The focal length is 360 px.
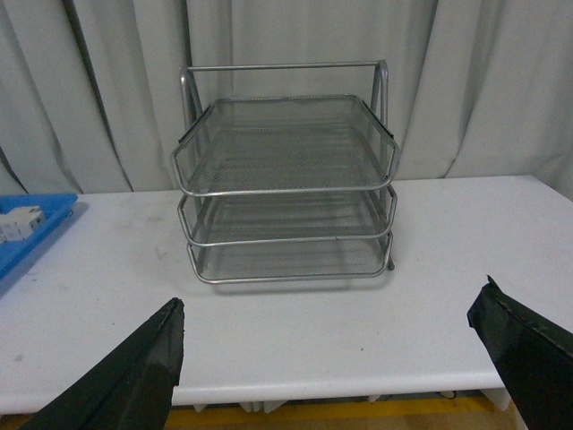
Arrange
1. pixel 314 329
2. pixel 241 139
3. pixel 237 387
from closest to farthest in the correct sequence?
pixel 237 387
pixel 314 329
pixel 241 139

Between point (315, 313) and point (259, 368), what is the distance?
0.10m

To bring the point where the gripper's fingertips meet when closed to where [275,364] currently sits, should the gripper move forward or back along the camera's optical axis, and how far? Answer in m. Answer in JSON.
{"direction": "forward", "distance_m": 0.288}

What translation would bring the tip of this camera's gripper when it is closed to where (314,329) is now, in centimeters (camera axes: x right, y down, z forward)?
(2.6, 10.9, 32.8)

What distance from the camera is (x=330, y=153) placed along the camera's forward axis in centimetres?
68.1

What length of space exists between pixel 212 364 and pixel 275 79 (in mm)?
484

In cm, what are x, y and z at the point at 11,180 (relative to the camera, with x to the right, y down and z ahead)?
(-57.7, -8.1, 73.9)

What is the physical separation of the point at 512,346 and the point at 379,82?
0.60m

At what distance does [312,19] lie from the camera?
58.7cm

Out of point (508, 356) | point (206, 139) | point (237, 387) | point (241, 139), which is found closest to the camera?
point (508, 356)

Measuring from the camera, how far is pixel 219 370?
1.258ft

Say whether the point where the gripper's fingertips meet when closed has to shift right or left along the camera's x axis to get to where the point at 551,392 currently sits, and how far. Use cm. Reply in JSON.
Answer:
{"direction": "right", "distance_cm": 4.9}

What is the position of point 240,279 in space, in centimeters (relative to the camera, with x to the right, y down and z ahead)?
(-6.1, 7.8, 46.6)

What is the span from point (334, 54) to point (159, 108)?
32.7cm

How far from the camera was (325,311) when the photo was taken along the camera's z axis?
453 mm

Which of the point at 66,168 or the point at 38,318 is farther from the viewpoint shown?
the point at 66,168

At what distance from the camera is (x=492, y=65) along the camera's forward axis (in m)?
0.62

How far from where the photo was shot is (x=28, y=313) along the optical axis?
463 millimetres

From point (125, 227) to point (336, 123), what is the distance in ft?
1.42

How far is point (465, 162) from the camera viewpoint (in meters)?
0.73

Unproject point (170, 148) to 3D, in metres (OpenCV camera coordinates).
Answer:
(-0.226, -0.138, 0.691)

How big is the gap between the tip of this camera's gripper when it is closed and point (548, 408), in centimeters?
5.7

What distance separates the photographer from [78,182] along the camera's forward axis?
2.384ft

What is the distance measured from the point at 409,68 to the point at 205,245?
47.7 centimetres

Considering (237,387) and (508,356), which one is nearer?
(508,356)

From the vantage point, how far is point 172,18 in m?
0.57

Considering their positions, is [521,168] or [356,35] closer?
[356,35]
